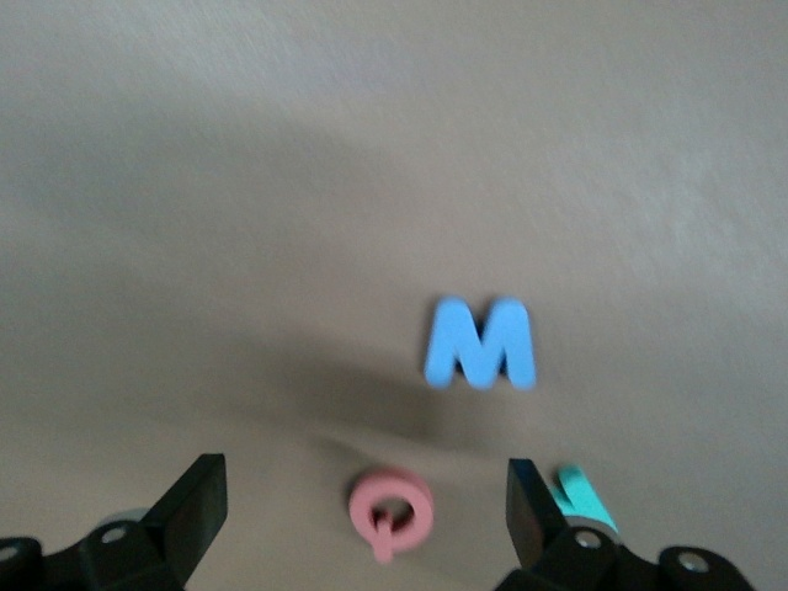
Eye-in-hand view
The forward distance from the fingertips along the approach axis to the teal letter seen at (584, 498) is 1.2 cm.
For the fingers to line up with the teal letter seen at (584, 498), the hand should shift 8.0 cm right.
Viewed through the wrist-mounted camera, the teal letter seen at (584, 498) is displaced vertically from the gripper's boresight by 1.2 cm down.
